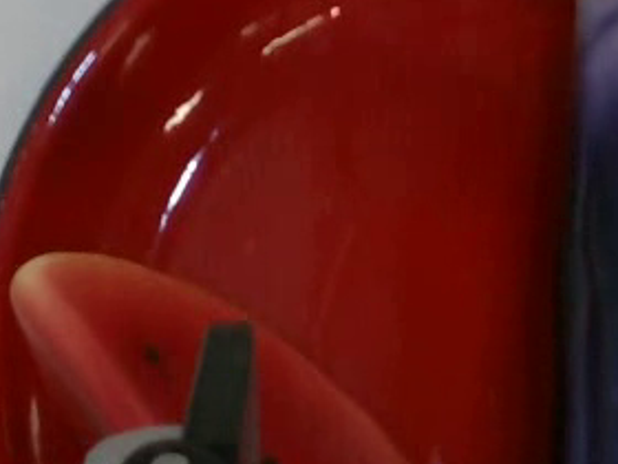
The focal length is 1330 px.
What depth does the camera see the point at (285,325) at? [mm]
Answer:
The point at (285,325) has a depth from the camera of 338 millimetres.
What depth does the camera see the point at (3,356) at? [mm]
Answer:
The point at (3,356) has a depth from the camera of 319 millimetres.
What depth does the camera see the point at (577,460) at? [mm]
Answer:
The point at (577,460) has a depth from the camera of 299 millimetres.
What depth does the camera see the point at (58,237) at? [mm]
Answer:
The point at (58,237) has a depth from the camera of 338 millimetres.
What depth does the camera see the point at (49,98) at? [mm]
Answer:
The point at (49,98) has a depth from the camera of 334 millimetres.
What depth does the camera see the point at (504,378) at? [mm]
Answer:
The point at (504,378) has a depth from the camera of 324 millimetres.
